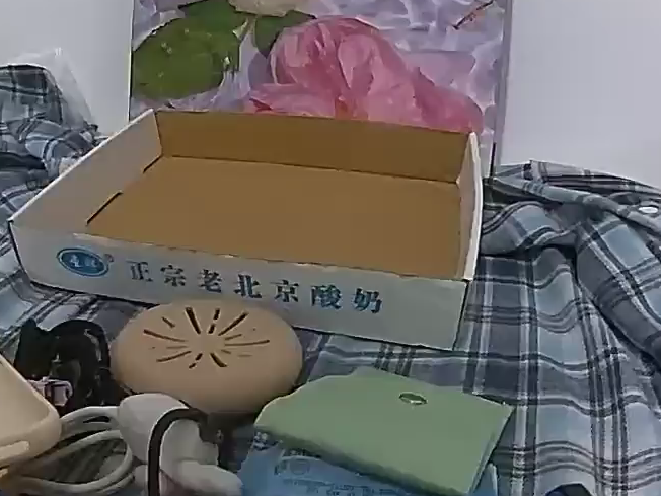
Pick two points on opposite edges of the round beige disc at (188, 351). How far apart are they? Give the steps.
Actual span ≈ 8.0 cm
Edge pixels: (115, 338), (298, 373)
Apparent span = √((298 − 115)² + (373 − 338)²) = 186 px
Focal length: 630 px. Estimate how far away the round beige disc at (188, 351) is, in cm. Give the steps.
Distance from the camera = focal length × actual span / apparent span = 630 × 8.0 / 186 = 27.1 cm
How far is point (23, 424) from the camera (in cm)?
18.6
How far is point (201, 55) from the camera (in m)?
0.460
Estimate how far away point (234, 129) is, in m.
0.440
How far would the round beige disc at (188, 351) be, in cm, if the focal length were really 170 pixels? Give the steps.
Distance from the camera = focal length × actual span / apparent span = 170 × 8.0 / 186 = 7.3 cm
